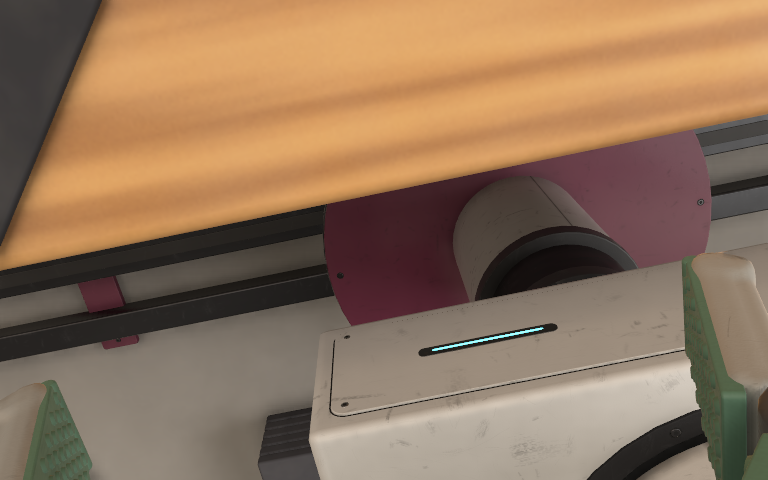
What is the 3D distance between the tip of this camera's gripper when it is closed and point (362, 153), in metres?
0.127

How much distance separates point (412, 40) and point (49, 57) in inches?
5.11

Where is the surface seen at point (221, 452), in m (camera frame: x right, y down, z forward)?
(-0.295, 0.385, 1.247)

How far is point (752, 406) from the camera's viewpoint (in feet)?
0.349

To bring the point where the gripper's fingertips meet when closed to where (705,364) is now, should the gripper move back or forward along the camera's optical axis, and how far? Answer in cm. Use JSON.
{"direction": "back", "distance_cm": 3.5}

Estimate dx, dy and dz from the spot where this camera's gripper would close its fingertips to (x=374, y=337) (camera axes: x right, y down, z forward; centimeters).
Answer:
(-0.3, 2.5, 21.9)

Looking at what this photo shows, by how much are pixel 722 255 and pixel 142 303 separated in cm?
108.0

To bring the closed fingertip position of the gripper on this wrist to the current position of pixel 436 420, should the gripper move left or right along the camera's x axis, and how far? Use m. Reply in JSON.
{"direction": "right", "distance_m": 0.026}

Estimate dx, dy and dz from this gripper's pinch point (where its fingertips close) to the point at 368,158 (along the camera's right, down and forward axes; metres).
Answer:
(-0.004, -0.060, 0.112)

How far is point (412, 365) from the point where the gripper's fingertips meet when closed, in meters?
0.189

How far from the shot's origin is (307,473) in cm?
110.8

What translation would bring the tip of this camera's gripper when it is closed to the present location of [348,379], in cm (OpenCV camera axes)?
(-1.5, 4.1, 18.6)

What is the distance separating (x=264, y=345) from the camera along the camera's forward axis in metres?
1.170

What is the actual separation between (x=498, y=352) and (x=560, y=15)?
162 mm

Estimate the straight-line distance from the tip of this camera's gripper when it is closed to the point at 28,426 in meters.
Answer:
0.071

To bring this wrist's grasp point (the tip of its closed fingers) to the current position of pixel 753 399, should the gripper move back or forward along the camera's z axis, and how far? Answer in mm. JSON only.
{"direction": "back", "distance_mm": 50}

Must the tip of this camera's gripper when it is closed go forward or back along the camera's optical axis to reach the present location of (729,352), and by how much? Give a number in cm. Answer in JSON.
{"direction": "back", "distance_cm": 4.3}

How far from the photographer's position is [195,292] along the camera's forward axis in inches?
43.80

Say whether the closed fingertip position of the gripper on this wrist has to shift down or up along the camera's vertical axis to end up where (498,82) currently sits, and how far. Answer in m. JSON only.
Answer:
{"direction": "up", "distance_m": 0.087}

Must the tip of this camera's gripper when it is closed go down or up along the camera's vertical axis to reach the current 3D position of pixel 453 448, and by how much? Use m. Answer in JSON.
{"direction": "down", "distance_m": 0.066}
